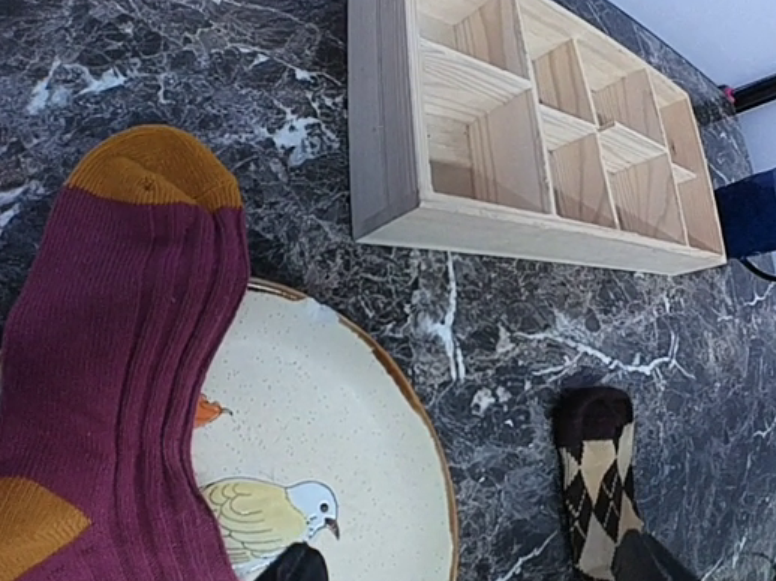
Relative position in the image: is the round beige plate seen at (315, 437) right or left of the knitted argyle sock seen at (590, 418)? Answer: left
Does moving the knitted argyle sock to where the round beige plate seen at (315, 437) is mean moving it farther from the camera or closer to the camera? Answer: closer
If the round beige plate seen at (315, 437) were picked up and set down at the wooden compartment tray seen at (514, 135), which way would it have moved across the image: left or right? Answer: right
To reach the wooden compartment tray seen at (514, 135) in this image, which way should the knitted argyle sock go vertically? Answer: up
The wooden compartment tray seen at (514, 135) doesn't move. Which direction in the frame, up or down, does the round beige plate seen at (315, 437) have to travel to reach it? Answer: up
